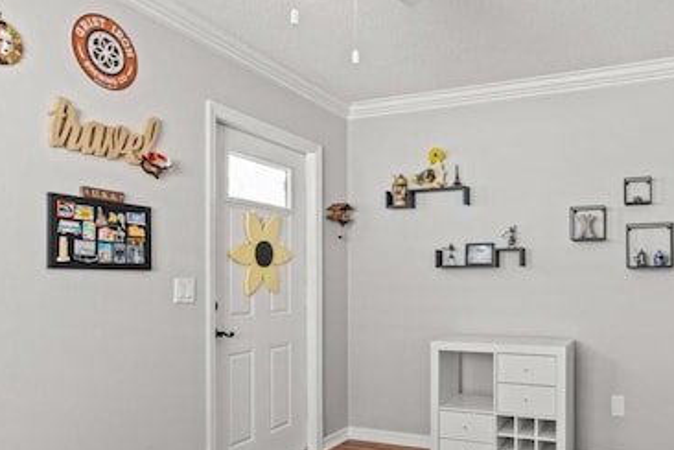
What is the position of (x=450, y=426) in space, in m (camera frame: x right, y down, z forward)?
(0.70, 1.26, 3.30)

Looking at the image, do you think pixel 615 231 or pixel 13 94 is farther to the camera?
pixel 615 231

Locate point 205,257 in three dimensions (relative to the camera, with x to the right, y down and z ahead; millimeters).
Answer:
(-663, 182, 3070)

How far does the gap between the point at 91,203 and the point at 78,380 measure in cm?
74

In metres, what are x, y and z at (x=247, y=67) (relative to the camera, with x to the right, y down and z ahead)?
(-0.48, -0.89, 3.47)

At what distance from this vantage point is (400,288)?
4.08 meters

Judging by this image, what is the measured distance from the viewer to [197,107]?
3.13 metres

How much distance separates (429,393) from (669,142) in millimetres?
2249

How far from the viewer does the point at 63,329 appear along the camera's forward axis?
7.98 ft

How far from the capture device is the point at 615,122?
3365 mm

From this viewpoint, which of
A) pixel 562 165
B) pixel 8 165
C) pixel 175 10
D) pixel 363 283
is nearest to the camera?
pixel 8 165

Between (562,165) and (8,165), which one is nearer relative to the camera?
(8,165)

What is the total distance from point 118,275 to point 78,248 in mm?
225

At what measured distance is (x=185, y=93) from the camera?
121 inches

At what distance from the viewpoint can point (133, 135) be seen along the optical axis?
9.04 feet

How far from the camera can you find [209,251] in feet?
10.1

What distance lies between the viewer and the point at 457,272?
3843 mm

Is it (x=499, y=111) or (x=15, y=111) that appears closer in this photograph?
(x=15, y=111)

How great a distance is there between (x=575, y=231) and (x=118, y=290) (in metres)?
2.60

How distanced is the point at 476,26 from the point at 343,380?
2.60m

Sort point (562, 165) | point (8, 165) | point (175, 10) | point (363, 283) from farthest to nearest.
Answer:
point (363, 283), point (562, 165), point (175, 10), point (8, 165)

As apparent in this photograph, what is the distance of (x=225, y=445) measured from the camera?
318 centimetres

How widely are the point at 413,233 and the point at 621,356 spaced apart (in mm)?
1667
